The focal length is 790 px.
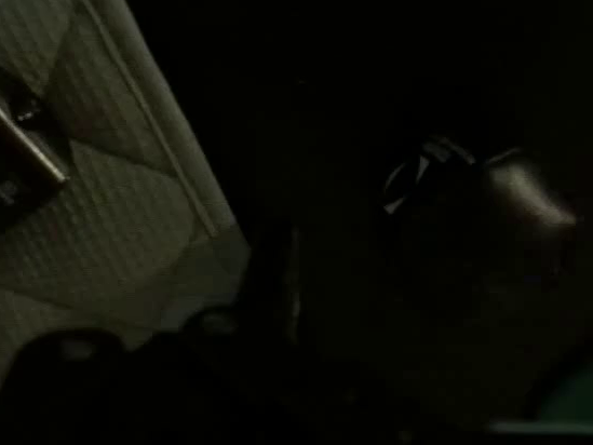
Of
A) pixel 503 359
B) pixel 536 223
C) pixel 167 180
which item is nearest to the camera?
pixel 536 223

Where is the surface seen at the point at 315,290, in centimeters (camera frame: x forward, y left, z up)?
(26.9, -0.7, -2.2)

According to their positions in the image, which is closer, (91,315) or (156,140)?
(156,140)

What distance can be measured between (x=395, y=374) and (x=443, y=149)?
0.304ft

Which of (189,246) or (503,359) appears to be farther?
(503,359)

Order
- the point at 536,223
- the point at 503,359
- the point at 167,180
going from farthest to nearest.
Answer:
1. the point at 503,359
2. the point at 167,180
3. the point at 536,223

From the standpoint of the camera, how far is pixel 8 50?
22.3 centimetres

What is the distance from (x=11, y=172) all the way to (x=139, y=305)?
62mm

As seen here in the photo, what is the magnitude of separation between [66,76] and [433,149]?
0.11 metres

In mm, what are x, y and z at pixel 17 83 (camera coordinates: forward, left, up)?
(223, 77, 39)

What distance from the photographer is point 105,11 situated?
0.719 ft

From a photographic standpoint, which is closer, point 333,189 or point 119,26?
point 119,26

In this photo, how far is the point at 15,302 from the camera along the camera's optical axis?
0.26 m

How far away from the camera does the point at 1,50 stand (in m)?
0.22

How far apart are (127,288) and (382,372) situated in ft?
0.31

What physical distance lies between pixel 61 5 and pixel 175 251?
79 mm

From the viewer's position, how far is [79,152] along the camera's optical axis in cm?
23.6

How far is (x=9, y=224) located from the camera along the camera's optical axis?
8.82 inches

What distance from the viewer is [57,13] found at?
219 mm

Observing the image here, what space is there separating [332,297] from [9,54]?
0.13 meters

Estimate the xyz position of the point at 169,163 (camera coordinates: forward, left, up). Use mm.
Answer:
(238, 38, 18)

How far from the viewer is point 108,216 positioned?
0.798ft

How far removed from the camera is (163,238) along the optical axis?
247mm
